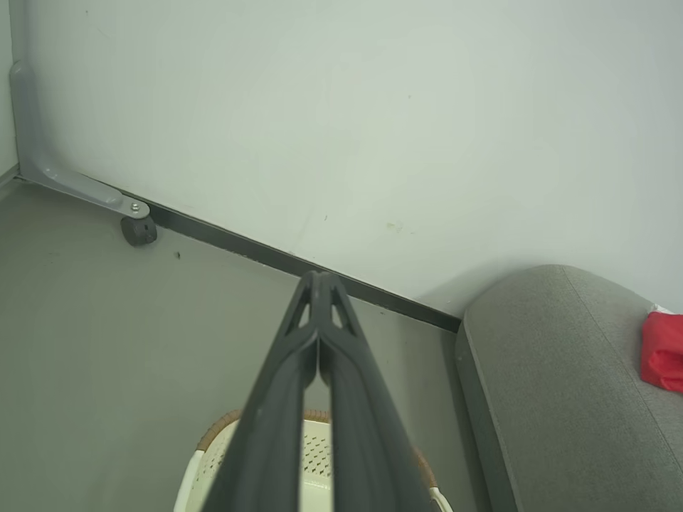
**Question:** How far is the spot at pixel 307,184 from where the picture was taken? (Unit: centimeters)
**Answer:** I'd say 63 cm.

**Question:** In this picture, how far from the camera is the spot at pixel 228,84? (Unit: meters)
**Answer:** The depth is 0.52 m.

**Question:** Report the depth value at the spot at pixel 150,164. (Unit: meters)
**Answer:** I'd estimate 0.60 m.

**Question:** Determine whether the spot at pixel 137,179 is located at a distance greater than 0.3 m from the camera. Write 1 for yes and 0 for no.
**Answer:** 1

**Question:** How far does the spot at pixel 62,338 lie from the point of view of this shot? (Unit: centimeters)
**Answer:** That's 46 cm.

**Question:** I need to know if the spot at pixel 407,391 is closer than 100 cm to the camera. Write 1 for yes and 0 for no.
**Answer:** 1

